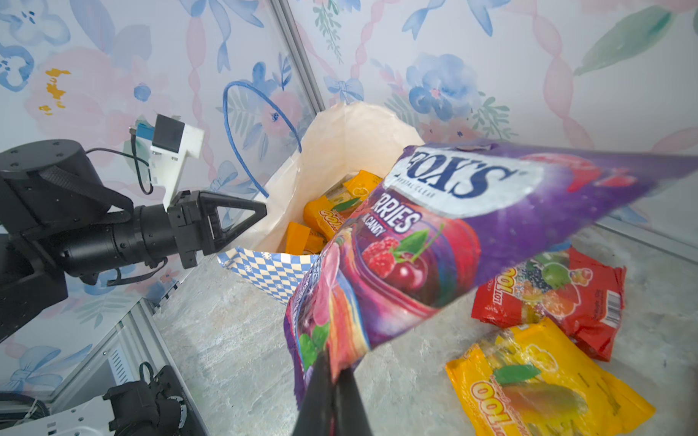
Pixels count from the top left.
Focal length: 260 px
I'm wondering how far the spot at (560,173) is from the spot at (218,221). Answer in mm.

312 mm.

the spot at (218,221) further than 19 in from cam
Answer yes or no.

No.

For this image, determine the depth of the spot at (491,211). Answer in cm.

8.4 cm.

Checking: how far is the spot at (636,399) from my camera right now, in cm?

32.5 cm.

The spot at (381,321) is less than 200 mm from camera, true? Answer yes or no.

Yes.

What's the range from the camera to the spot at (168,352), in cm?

55.4 cm.

